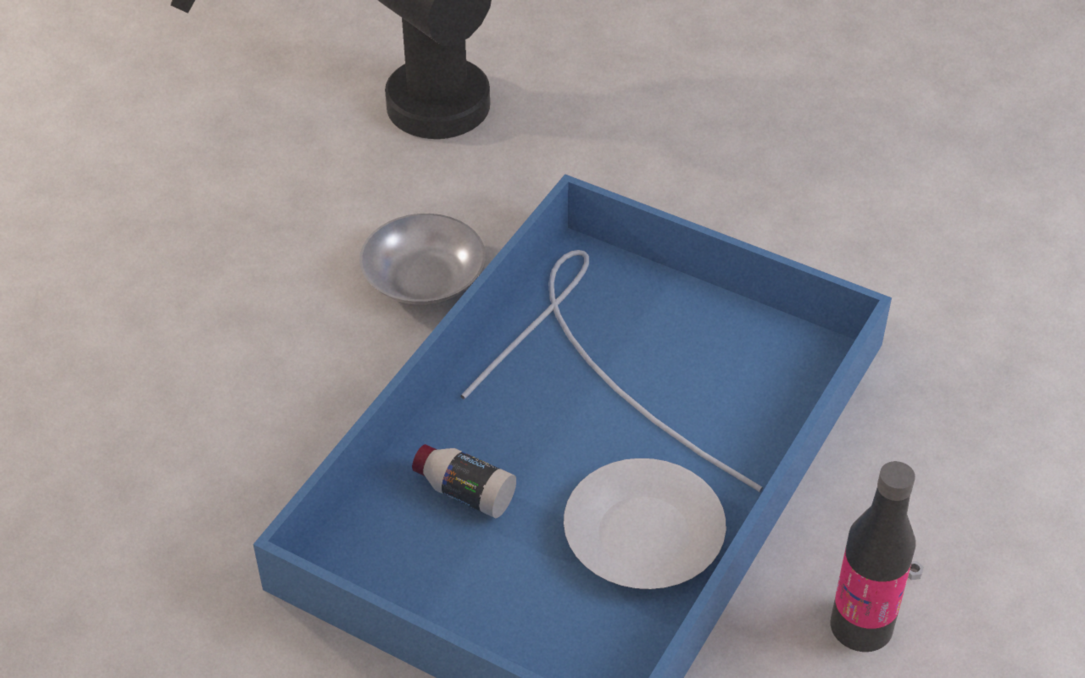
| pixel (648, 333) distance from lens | 6.3 ft |
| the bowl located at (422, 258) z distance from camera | 6.5 ft |
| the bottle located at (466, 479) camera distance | 5.6 ft |
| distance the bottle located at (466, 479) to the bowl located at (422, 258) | 1.2 ft |
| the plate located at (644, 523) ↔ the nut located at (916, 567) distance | 0.9 ft |
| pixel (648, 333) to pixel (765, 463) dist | 0.7 ft |
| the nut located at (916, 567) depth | 5.5 ft |
